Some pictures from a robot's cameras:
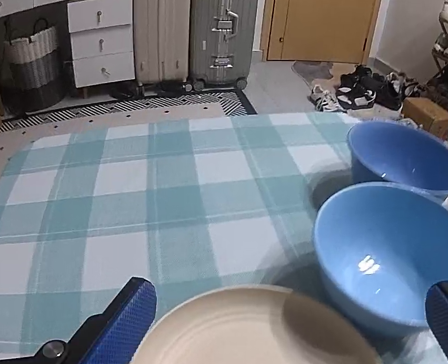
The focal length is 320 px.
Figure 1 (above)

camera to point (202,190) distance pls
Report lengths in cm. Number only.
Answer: 51.5
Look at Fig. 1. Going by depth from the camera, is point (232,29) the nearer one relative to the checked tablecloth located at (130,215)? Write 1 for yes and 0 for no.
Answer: 0
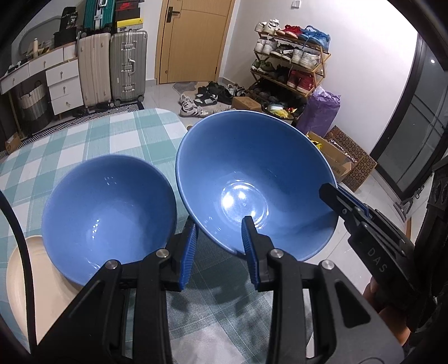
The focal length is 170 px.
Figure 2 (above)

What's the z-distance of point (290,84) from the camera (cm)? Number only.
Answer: 143.8
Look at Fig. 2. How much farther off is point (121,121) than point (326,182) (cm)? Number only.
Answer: 31.0
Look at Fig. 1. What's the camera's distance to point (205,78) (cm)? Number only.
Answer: 212.8
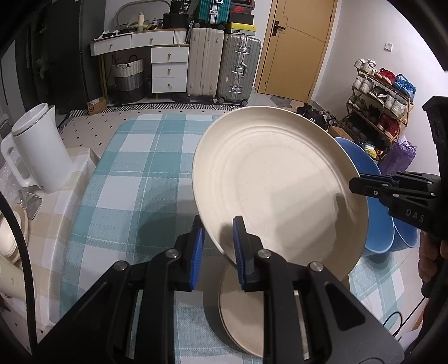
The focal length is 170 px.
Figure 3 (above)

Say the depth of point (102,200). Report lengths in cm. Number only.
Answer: 30.0
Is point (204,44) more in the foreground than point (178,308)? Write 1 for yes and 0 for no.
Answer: 0
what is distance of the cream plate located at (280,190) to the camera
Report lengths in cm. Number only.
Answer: 18.3
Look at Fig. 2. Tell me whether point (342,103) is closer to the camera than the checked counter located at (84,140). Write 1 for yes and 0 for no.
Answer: 0
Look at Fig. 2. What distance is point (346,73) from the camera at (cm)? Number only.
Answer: 112.2
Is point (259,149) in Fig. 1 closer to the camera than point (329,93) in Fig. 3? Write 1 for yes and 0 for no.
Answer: 1
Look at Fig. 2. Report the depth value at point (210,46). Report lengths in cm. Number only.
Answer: 226.2
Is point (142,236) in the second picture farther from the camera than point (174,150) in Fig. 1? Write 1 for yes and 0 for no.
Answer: 0
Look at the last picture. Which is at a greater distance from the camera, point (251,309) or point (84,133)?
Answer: point (84,133)
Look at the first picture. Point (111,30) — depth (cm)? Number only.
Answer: 178.6
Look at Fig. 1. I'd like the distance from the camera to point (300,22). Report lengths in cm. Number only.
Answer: 259.7
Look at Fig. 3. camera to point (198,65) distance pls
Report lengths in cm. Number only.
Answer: 163.4
